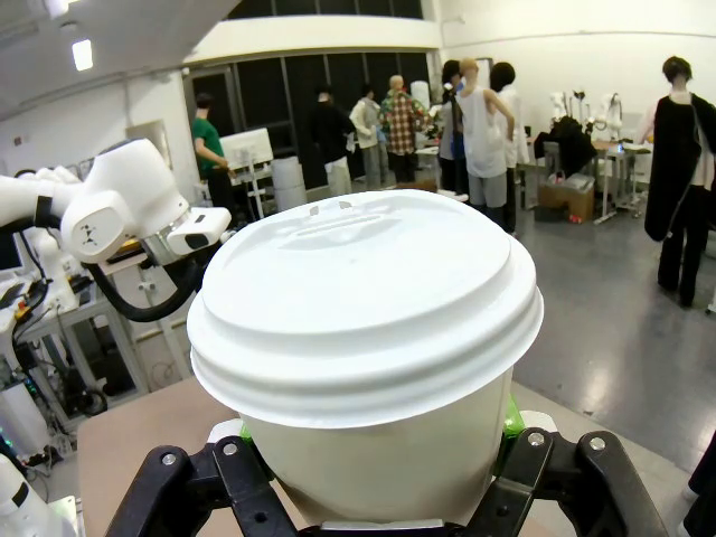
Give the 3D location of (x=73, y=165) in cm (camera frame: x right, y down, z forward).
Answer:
(-422.3, -166.9, 483.3)

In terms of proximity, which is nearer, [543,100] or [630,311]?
[630,311]

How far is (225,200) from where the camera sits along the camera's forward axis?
167.82 inches

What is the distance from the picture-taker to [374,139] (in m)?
5.25

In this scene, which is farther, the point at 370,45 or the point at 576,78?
the point at 370,45

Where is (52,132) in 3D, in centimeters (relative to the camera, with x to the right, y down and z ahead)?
(-448.7, -212.6, 448.5)

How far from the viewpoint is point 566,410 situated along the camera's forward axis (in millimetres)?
1708

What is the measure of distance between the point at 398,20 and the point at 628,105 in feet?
15.15

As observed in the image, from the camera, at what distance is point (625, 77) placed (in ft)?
14.79

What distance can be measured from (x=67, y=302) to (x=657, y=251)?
4.51 m

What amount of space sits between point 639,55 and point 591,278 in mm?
4089

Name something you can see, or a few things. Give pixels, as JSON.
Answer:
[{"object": "tall cup", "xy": [364, 323]}]

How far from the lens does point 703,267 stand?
2.65 metres

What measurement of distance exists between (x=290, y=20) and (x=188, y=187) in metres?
3.26

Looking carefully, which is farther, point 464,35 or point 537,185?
point 464,35

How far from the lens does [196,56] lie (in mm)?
5213

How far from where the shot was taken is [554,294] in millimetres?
2727

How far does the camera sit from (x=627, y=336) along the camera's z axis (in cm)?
212.1
